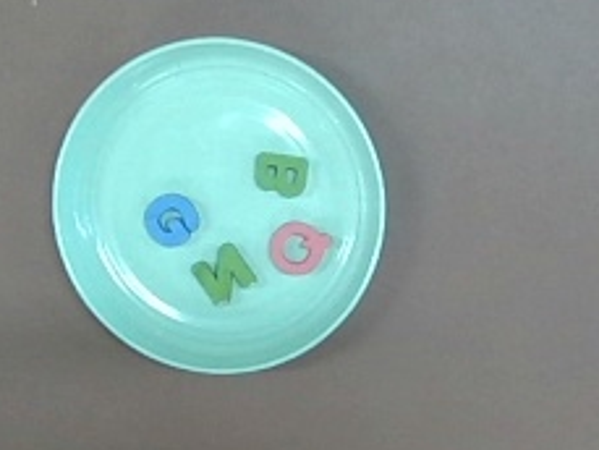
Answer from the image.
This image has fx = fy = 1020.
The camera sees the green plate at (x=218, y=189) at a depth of 619 millimeters.
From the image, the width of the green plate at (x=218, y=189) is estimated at 196 millimeters.
